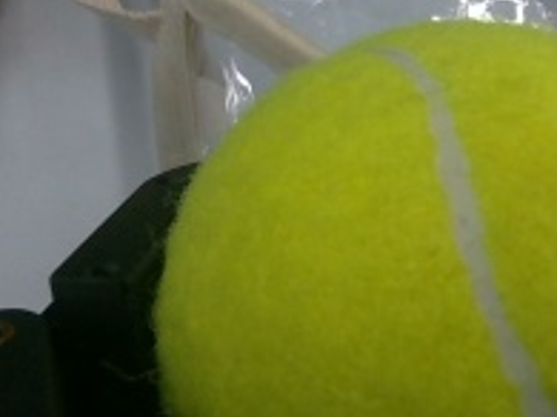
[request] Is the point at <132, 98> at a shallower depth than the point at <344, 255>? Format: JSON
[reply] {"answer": false}
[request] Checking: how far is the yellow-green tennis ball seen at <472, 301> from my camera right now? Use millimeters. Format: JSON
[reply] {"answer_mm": 50}
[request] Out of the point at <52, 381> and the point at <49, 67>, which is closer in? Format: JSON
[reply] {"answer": "point at <52, 381>"}
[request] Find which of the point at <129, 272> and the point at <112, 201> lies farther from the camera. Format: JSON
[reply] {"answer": "point at <112, 201>"}
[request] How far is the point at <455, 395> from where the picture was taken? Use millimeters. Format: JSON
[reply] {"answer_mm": 49}
